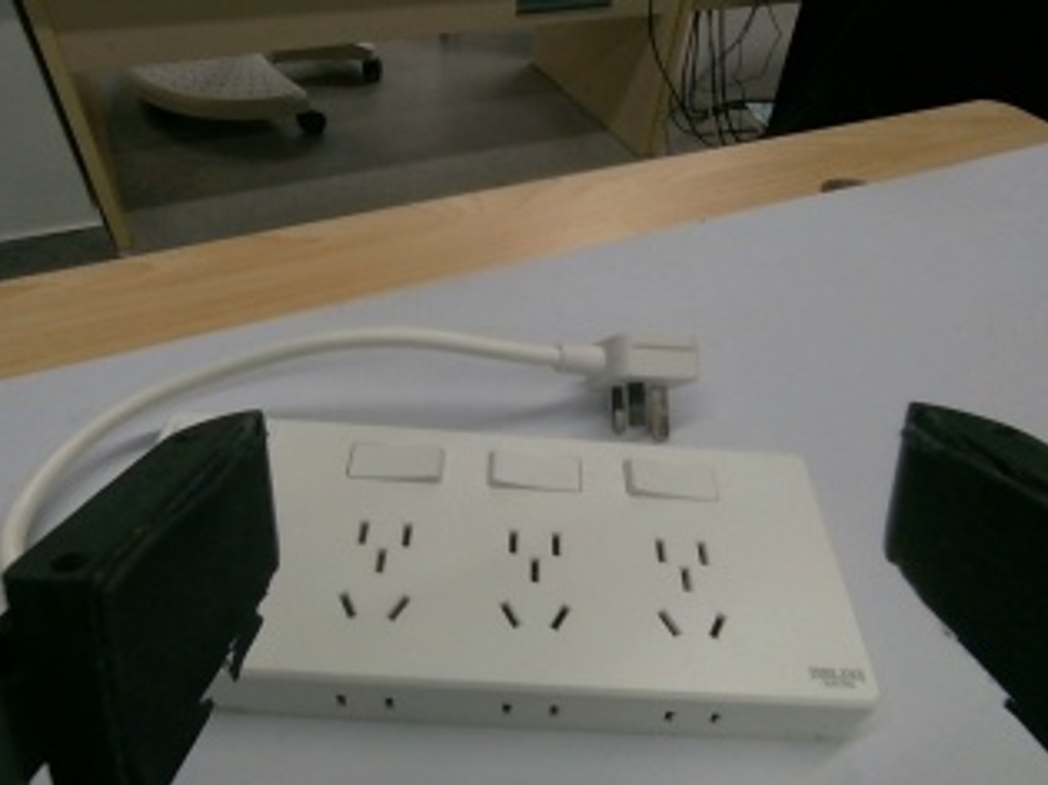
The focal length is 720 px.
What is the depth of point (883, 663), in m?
0.223
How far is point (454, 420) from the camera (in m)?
0.280
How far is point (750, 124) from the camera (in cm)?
182.5
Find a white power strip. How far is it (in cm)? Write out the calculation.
Pixel: (527, 583)
Edge pixels: (543, 723), (561, 440)
Size in the image = √((561 − 543)² + (723 − 440)²) = 284 px
Real size ≈ 8.7 cm
Depth = focal length × real size ÷ size in the image = 720 × 8.7 ÷ 284 = 22.1 cm
